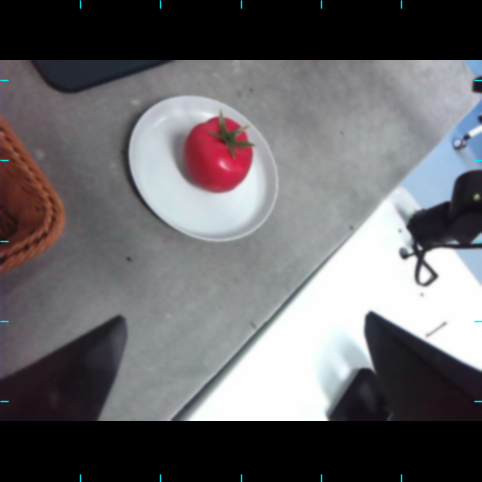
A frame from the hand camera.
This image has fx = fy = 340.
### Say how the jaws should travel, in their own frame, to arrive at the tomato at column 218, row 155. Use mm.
left by 31 mm, then up by 29 mm, then forward by 266 mm

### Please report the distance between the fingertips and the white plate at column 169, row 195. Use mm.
~296 mm

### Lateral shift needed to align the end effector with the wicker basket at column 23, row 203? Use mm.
left by 191 mm

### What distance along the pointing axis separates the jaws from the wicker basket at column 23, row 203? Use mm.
~181 mm

